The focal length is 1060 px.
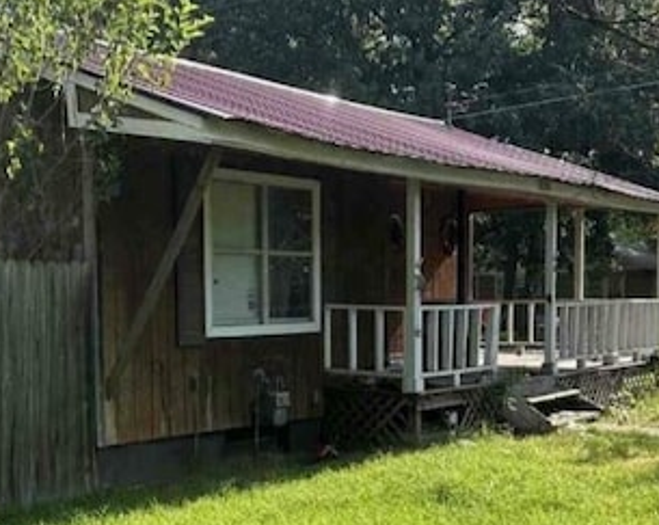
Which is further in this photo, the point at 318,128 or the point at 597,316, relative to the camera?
the point at 597,316

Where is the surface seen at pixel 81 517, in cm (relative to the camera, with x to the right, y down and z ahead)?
(-171, 175, 703)

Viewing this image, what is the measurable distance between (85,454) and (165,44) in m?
3.49

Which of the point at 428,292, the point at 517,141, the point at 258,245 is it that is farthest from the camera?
the point at 517,141

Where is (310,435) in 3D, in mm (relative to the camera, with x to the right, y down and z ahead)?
(-201, 1801, 10954)

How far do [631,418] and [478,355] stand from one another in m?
2.56

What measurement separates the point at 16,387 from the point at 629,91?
25.2 m

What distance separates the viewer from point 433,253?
14.2 m

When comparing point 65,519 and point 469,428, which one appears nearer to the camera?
point 65,519

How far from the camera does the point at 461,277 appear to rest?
48.7ft

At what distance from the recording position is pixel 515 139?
3135 centimetres

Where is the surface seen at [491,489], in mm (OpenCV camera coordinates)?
(1170, 1649, 7715)

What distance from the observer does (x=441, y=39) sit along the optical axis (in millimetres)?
33833

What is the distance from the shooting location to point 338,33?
34996mm

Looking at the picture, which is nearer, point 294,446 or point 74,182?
point 74,182

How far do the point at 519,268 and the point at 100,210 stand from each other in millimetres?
23007

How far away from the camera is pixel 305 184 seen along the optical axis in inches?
429

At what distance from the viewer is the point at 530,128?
3110cm

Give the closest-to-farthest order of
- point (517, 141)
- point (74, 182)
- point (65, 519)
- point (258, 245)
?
point (65, 519), point (74, 182), point (258, 245), point (517, 141)

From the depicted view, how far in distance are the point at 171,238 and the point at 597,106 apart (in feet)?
76.8

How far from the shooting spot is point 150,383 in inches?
352

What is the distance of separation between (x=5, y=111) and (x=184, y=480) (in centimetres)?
341

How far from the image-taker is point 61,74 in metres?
8.33
